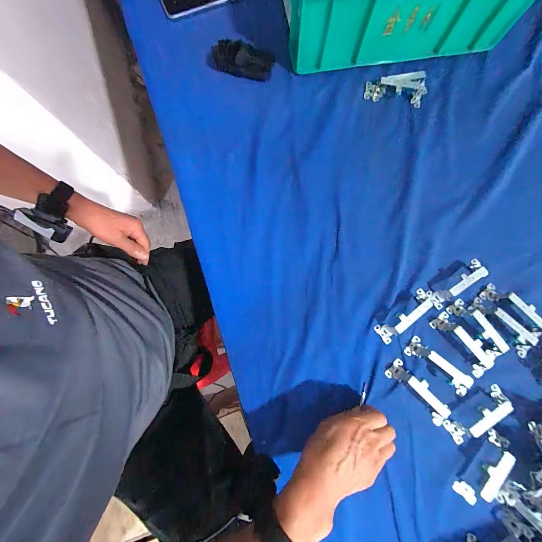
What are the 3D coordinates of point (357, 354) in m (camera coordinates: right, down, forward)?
(0.138, 0.132, 0.387)

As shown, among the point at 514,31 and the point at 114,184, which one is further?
the point at 114,184

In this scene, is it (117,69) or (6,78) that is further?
(117,69)

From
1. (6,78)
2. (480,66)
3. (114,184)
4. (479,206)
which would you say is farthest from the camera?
(114,184)

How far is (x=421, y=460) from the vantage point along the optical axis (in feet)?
1.277

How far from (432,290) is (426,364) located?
0.393 feet

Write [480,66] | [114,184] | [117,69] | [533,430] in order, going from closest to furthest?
[533,430]
[480,66]
[114,184]
[117,69]

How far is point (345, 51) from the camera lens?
0.444m

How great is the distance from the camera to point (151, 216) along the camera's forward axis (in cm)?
115.2

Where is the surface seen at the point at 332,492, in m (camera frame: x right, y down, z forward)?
(0.070, 0.254, 0.280)

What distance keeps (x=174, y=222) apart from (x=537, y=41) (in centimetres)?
127.4

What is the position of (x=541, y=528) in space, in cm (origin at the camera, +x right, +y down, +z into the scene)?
(37.0, 35.1, 33.3)

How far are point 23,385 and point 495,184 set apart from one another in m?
0.691

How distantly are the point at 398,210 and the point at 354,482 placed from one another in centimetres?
40.9

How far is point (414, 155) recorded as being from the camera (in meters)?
0.461

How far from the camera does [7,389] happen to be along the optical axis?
15.8 centimetres

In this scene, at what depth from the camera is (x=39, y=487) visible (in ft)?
0.570

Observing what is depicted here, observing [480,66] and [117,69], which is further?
[117,69]

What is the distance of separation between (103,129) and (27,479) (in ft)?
3.933

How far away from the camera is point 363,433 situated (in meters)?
0.305

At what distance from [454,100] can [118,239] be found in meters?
0.692

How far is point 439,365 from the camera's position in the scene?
1.165 ft

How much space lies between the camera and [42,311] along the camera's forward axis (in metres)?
0.205
